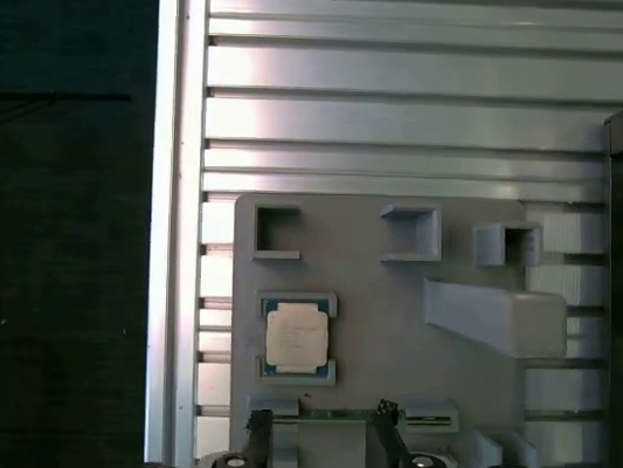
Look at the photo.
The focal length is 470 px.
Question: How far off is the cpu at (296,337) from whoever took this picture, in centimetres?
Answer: 32.2cm.

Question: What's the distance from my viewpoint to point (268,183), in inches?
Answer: 13.8in.

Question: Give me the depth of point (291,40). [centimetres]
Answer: 35.7cm.

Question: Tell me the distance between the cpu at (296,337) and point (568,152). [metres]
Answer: 0.252m.

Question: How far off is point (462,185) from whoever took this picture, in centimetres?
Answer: 35.8cm.

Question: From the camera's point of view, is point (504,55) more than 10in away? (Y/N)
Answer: Y.

